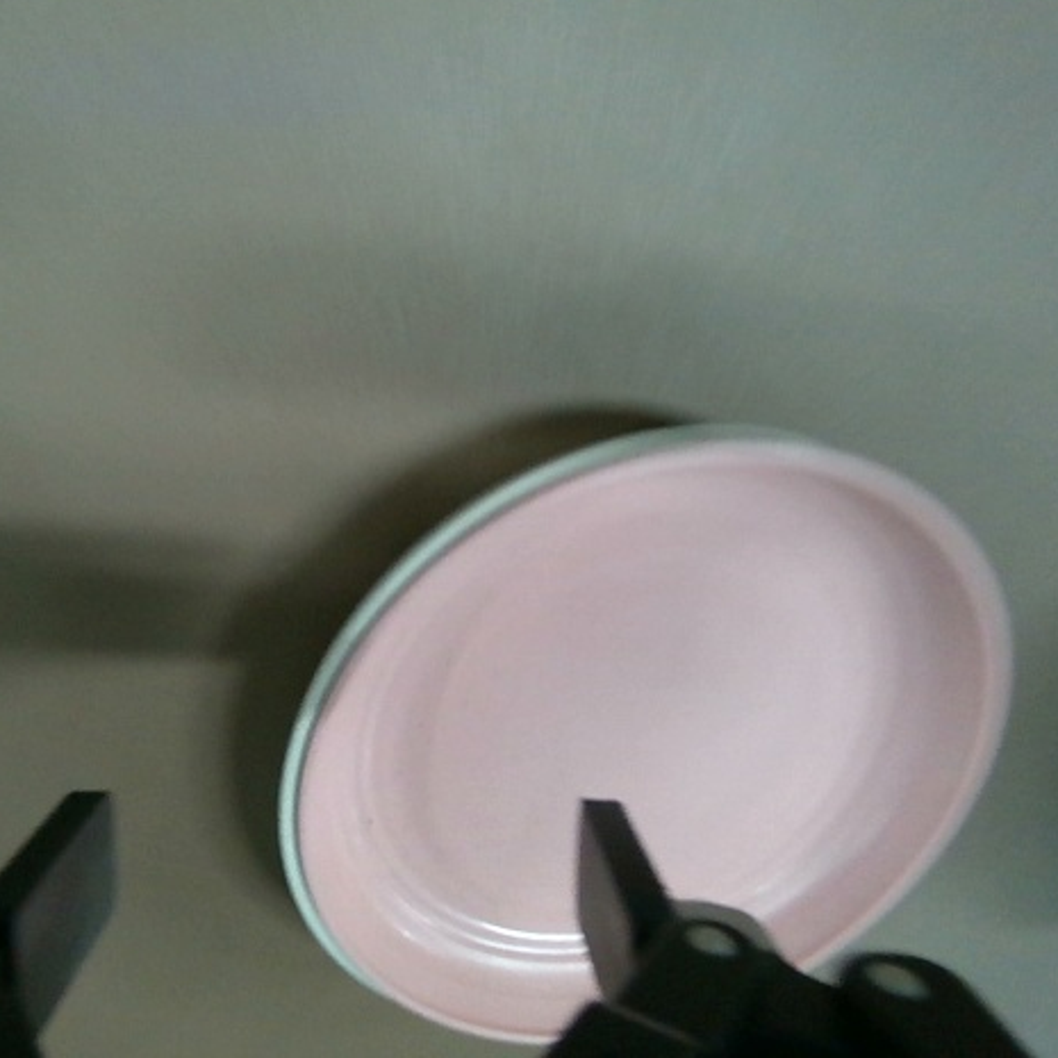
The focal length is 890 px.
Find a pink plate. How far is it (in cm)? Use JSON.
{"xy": [667, 717], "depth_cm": 25.3}
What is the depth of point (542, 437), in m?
0.223
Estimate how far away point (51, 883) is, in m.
0.126
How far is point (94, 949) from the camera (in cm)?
25.2
